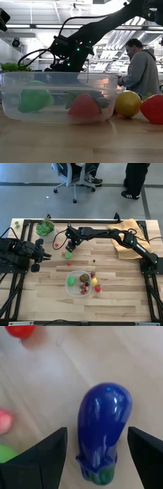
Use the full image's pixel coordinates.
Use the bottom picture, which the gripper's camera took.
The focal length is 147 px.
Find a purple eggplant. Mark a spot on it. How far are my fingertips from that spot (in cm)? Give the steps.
Where the fingertips would meet: at (99, 433), depth ≈ 10.9 cm
Purple eggplant: at (103, 425), depth ≈ 9.1 cm
Ahead = object depth - fingertip depth = 9.1 - 10.9 = -1.8 cm
Right of the fingertips ≈ 0.1 cm
Down from the fingertips ≈ -0.8 cm
Distance = sqrt(ahead^2 + right^2 + down^2) = sqrt((-1.8)^2 + 0.1^2 + (-0.8)^2) = 2.0 cm
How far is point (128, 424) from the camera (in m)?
0.118
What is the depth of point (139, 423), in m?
0.116
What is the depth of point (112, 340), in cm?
12.4
